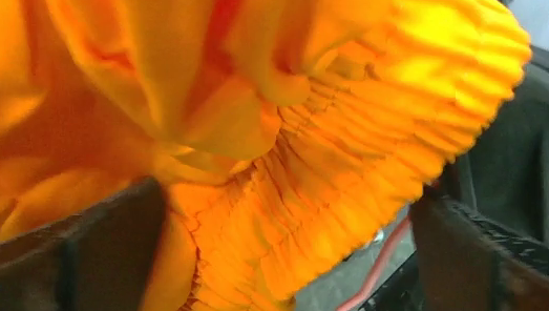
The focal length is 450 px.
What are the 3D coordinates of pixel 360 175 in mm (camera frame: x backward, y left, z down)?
(-96, -18, 4)

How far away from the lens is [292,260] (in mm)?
111

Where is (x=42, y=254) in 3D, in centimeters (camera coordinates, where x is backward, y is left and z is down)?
(-8.7, 4.3, 1.8)

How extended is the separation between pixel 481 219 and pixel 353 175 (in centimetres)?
3.4

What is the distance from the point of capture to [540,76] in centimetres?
9.6

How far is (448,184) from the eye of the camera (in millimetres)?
118

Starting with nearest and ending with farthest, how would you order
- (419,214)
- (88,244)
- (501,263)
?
(501,263) → (88,244) → (419,214)

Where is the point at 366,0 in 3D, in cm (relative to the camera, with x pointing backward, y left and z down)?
(-7.1, -1.5, -2.5)

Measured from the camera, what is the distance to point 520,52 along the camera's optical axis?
86mm

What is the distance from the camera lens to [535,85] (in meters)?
0.10

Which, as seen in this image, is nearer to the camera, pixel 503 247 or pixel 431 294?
pixel 503 247

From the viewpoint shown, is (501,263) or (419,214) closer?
(501,263)

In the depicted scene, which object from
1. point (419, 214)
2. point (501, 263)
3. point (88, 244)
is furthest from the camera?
point (419, 214)

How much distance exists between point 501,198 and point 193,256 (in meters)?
0.09

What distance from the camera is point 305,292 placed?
56.7 centimetres

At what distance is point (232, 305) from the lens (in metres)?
0.13

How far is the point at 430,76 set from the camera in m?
0.09

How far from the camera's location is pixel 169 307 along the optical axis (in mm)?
135

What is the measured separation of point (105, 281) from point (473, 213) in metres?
0.09

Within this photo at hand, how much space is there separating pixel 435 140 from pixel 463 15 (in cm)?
2.5

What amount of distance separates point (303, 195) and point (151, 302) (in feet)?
0.20

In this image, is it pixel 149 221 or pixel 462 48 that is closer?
pixel 462 48
